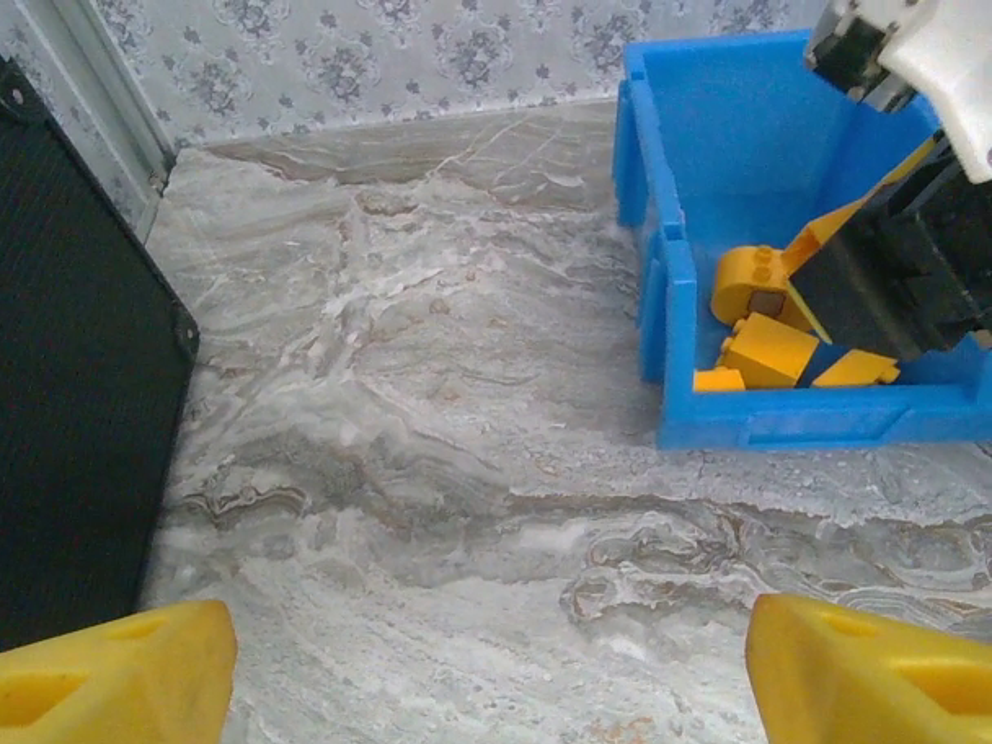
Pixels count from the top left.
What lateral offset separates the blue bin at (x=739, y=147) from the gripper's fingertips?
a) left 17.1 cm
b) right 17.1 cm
b

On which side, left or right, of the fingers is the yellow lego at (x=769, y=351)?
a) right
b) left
a

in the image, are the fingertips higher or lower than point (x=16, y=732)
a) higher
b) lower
a

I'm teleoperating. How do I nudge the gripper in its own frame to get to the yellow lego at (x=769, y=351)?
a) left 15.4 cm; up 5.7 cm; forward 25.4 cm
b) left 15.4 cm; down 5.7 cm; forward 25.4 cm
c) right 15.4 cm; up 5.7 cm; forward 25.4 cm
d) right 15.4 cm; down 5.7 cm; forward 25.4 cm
d

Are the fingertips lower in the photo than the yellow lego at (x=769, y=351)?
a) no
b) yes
b

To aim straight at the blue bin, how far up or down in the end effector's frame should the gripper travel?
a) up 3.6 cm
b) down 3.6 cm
a

